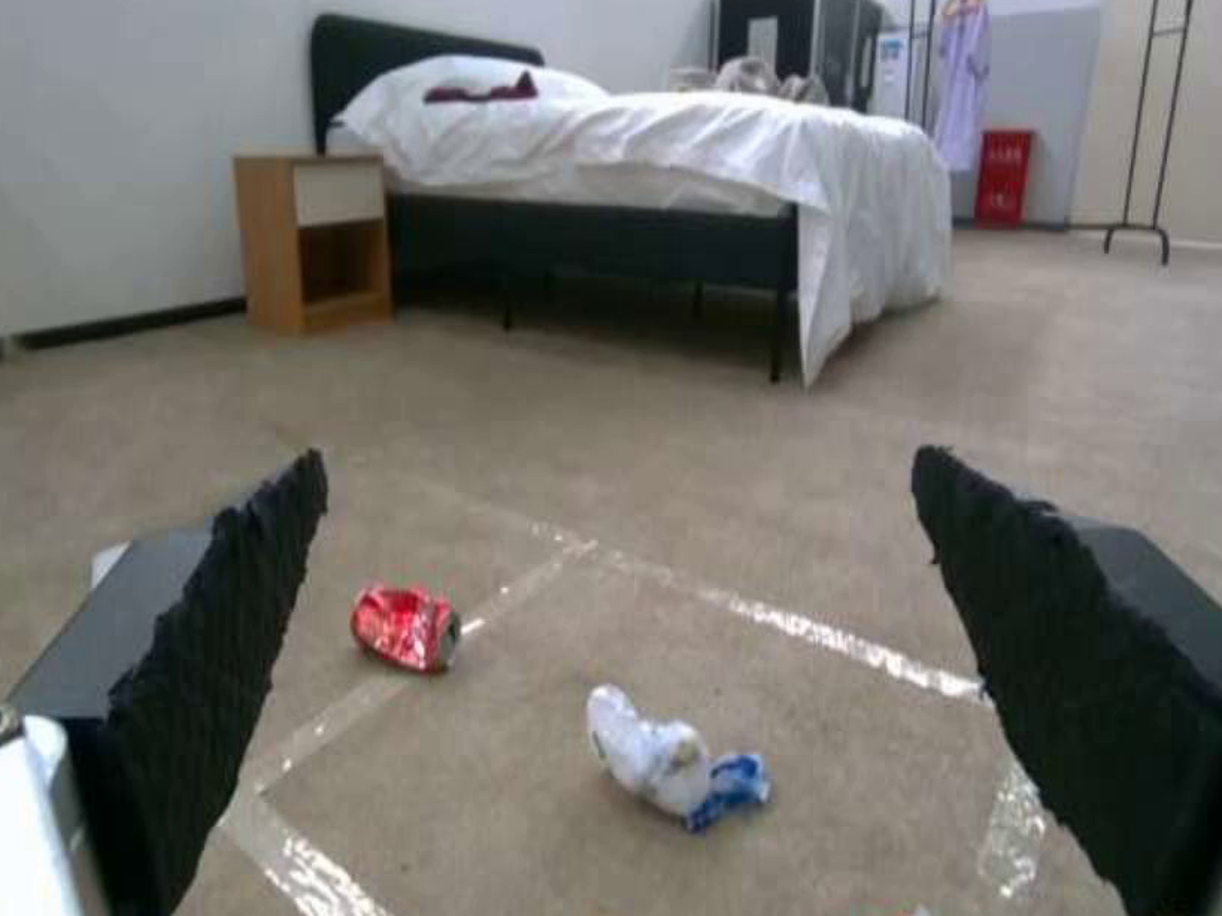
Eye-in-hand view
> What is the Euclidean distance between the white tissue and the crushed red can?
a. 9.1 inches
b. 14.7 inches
b.
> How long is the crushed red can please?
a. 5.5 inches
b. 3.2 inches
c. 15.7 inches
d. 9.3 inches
a.
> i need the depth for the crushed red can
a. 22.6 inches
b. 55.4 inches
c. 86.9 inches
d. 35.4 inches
d.
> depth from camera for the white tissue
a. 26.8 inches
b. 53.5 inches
a.
